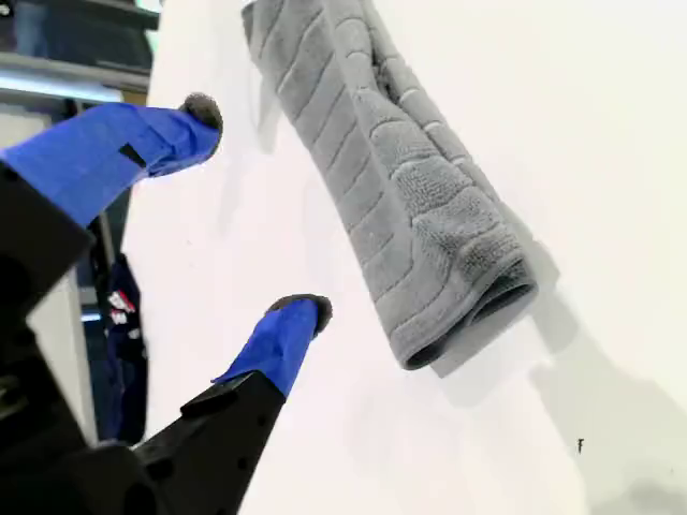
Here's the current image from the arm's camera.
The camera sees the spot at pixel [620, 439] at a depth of seventeen centimetres.
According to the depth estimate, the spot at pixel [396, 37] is twenty-six centimetres from the camera.
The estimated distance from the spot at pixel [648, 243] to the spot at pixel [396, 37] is seventeen centimetres.
